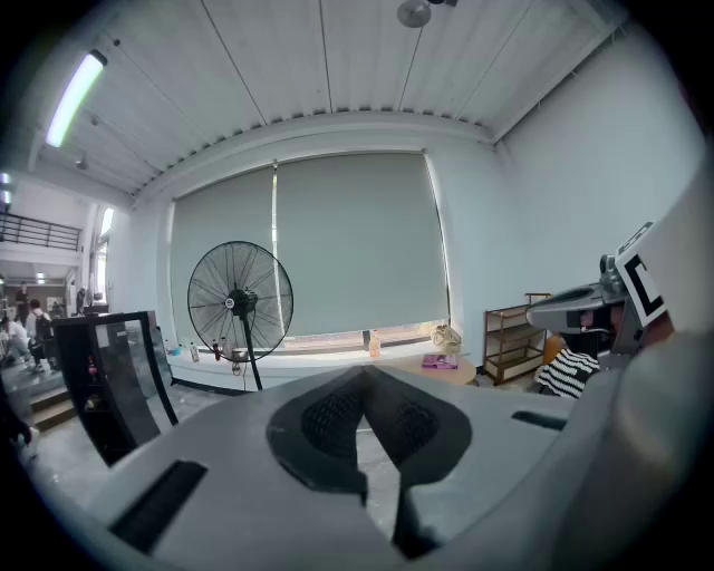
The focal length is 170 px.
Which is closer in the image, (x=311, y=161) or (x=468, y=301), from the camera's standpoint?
(x=468, y=301)

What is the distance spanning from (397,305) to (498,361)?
1152mm

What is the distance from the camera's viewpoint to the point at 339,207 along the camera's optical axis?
161.4 centimetres

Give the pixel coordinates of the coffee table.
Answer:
(434, 374)

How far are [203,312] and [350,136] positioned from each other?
2116 millimetres

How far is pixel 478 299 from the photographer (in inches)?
56.41

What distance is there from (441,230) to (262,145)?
220.5 cm

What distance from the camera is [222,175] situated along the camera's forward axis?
153.4 cm

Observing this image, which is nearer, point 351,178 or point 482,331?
point 482,331

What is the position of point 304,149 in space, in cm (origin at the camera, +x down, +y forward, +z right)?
(-146.7, 151.6, -59.7)

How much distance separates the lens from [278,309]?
1021 millimetres

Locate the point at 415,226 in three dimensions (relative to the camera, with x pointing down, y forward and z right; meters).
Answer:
(-0.581, 1.639, 0.592)

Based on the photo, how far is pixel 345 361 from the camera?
1443mm

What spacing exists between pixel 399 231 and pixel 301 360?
1.621 metres

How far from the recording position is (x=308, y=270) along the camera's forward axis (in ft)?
5.234

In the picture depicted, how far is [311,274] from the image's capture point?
1595mm

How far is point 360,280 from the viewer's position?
1.611 meters
